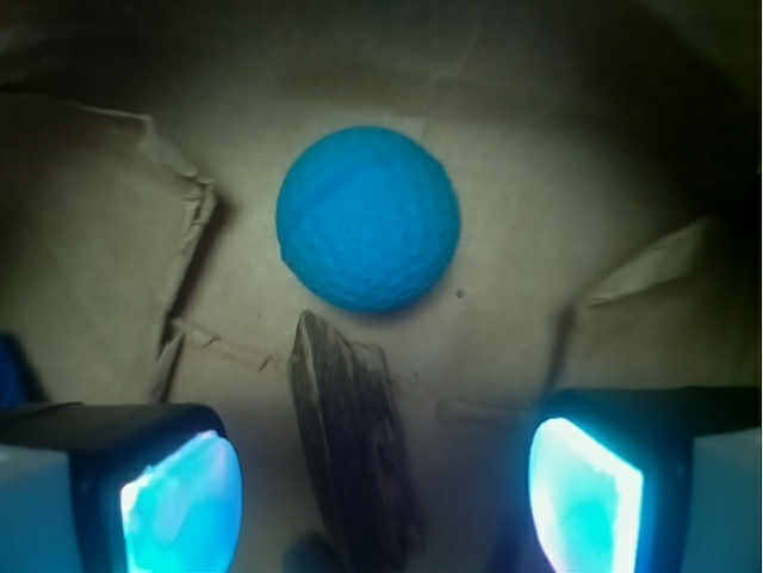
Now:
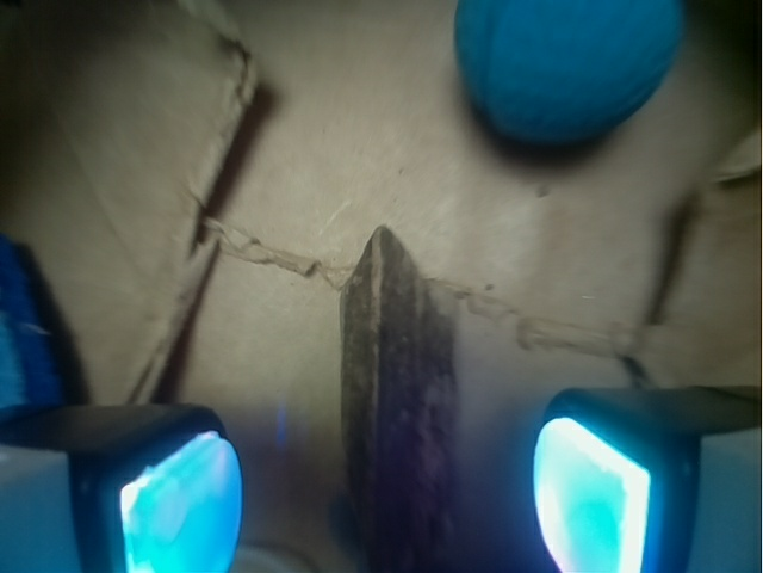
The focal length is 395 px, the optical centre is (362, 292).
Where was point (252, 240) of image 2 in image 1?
[213, 338]
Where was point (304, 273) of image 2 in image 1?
[260, 366]
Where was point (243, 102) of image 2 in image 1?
[202, 222]
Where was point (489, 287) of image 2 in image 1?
[414, 374]
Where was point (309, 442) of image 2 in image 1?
[266, 505]
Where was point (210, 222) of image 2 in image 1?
[175, 323]
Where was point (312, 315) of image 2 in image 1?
[267, 399]
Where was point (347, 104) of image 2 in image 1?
hidden
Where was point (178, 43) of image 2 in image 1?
[142, 159]
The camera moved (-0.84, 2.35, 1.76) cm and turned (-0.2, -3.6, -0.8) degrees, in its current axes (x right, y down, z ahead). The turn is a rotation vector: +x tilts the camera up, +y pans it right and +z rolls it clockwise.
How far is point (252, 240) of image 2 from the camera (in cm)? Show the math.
Same point in image 1: (213, 338)
Lens distortion: small
Corrected for the turn = (213, 338) rotated by (0.2, 3.6, 0.8) degrees = (240, 334)
Shift in y = 334 - 240 = 94 px
Pixels from centre = 334 - 292 = 42 px
Depth = (focal length · move down - pixels from centre · move ahead) / shift = (395 · 2.35 - 42 · 1.76) / 94 = (928.25 - 73.92) / 94 = 854.33 / 94 = 9.1 cm
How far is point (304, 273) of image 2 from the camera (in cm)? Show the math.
Same point in image 1: (260, 366)
Lens distortion: small
Corrected for the turn = (260, 366) rotated by (0.2, 3.6, 0.8) degrees = (285, 362)
Shift in y = 362 - 273 = 89 px
Pixels from centre = 362 - 292 = 70 px
Depth = (focal length · move down - pixels from centre · move ahead) / shift = (395 · 2.35 - 70 · 1.76) / 89 = (928.25 - 123.2) / 89 = 805.05 / 89 = 9.0 cm
